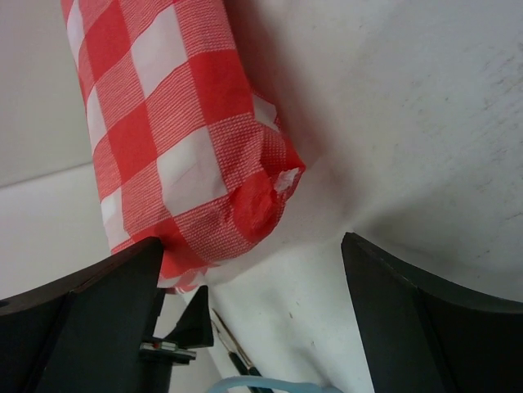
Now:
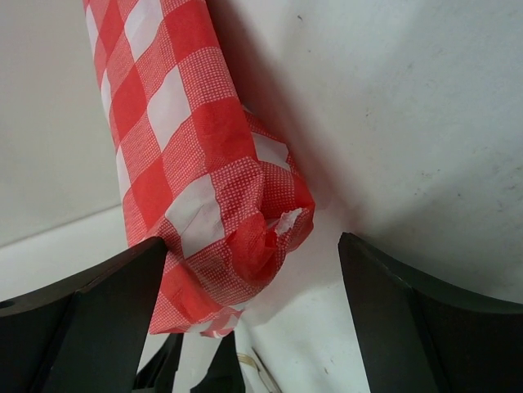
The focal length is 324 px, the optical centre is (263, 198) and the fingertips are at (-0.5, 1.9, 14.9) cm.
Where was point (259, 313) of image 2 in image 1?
[224, 271]
